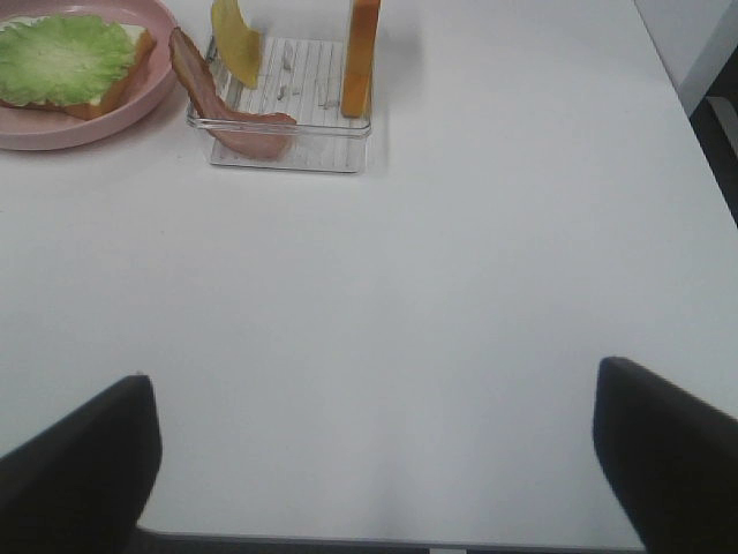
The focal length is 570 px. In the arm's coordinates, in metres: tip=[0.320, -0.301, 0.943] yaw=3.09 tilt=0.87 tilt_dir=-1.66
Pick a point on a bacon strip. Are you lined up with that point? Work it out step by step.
Bacon strip: at (190, 68)
Spot straight below the gripper: (338, 510)
Error right in the picture ≈ -0.111 m
Error up in the picture ≈ 0.284 m
Picture right, in the arm's axes = (cos(yaw), sin(yaw)) = (cos(3.09), sin(3.09)) = (-0.999, 0.052)
Picture up, in the arm's axes = (-sin(yaw), cos(yaw)) = (-0.052, -0.999)
Move = error right × picture right + error up × picture up = -0.111 × (-0.999, 0.052) + 0.284 × (-0.052, -0.999) = (0.096, -0.289) m
Goal = tip + move = (0.320, -0.301) + (0.096, -0.289) = (0.416, -0.590) m
Distance to move = √(0.096² + (-0.289)²) = 0.305 m
Lined up (within 0.02 m)? 0.305 ≥ 0.02, so no
